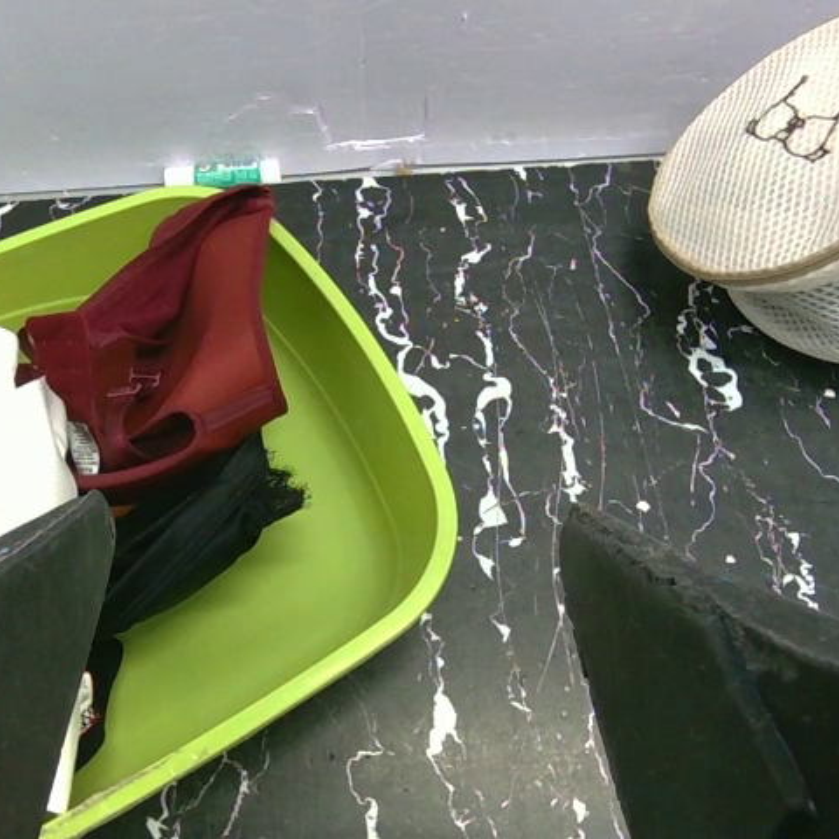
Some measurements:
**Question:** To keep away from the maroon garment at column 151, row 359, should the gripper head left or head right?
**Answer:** right

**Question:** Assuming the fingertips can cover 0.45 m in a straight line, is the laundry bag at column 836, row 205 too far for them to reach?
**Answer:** No

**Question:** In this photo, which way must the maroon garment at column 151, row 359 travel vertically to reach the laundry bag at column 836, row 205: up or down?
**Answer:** up

